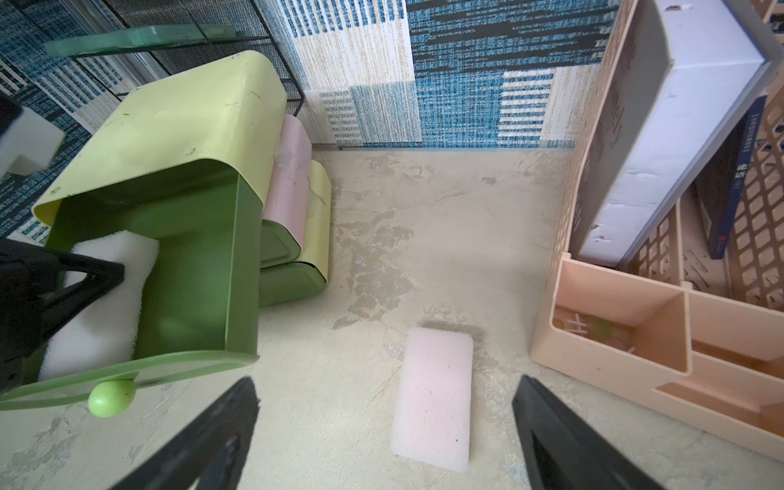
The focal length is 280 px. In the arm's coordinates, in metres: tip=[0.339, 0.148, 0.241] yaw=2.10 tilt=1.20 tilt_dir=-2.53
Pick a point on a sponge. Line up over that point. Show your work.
Sponge: at (94, 342)
Going straight down, the gripper lands at: (433, 464)
Offset right in the image ≈ -0.239 m
Offset up in the image ≈ 0.059 m
Image right, in the arm's axes = (cos(yaw), sin(yaw)) = (cos(2.10), sin(2.10)) = (-0.505, 0.863)
Image up, in the arm's axes = (-sin(yaw), cos(yaw)) = (-0.863, -0.505)
Move = offset right × image right + offset up × image up = -0.239 × (-0.505, 0.863) + 0.059 × (-0.863, -0.505) = (0.070, -0.236) m
Goal = tip + move = (0.339, 0.148) + (0.070, -0.236) = (0.409, -0.088) m
Distance to move = √(0.070² + (-0.236)²) = 0.246 m
Already lined up (within 0.02 m)? 0.246 ≥ 0.02, so no
